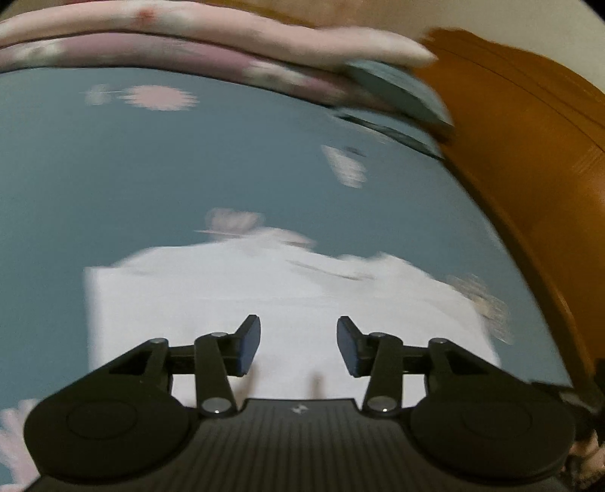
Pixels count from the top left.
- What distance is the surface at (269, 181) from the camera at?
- About 0.376 m from the camera.
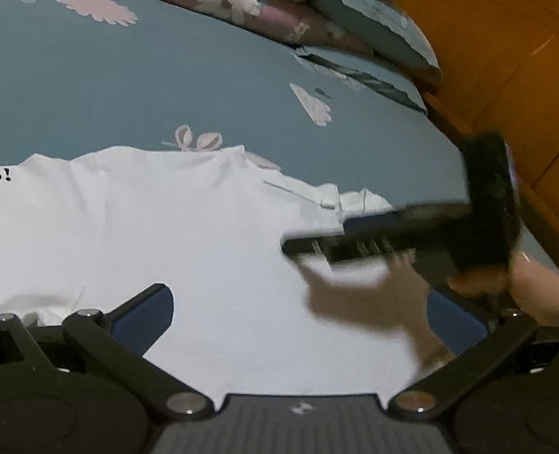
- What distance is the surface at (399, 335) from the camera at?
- About 0.295 m from the camera.
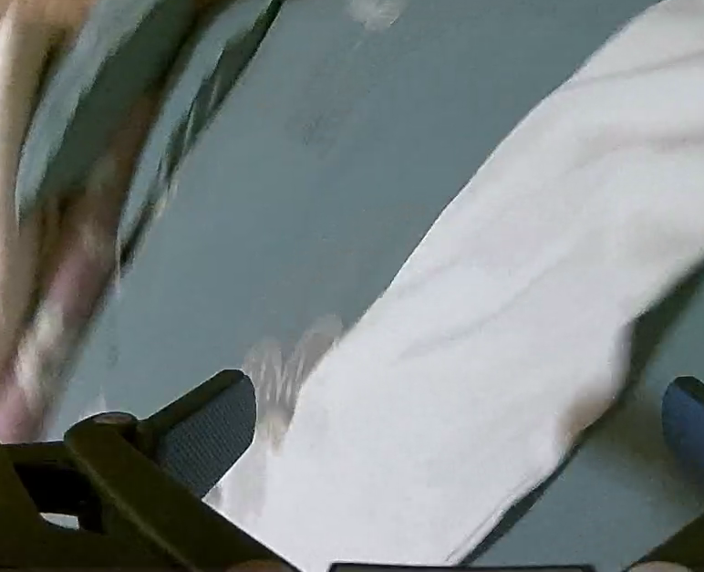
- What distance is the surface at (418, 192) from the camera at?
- About 0.312 m from the camera.
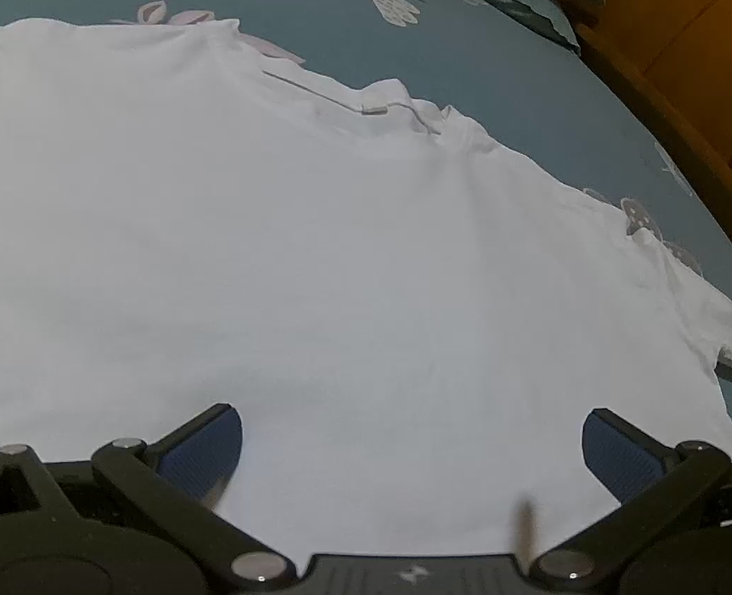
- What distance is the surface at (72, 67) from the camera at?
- About 0.203 m from the camera.
